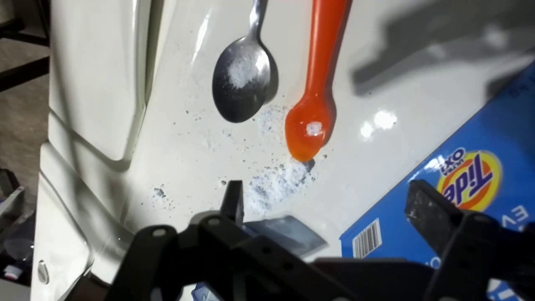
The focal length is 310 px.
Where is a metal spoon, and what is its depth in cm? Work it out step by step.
Location: (242, 72)
Edge pixels: (217, 61), (268, 61)
Span in pixels = 268 - 217 = 51 px
Real span: about 3.6 cm
Depth = focal length * real span / span in pixels = 310 * 3.6 / 51 = 21.9 cm
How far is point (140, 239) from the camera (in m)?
0.104
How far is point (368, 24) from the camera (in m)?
0.190
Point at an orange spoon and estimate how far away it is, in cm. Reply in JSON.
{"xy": [307, 126], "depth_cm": 23.7}
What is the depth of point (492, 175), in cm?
18.4
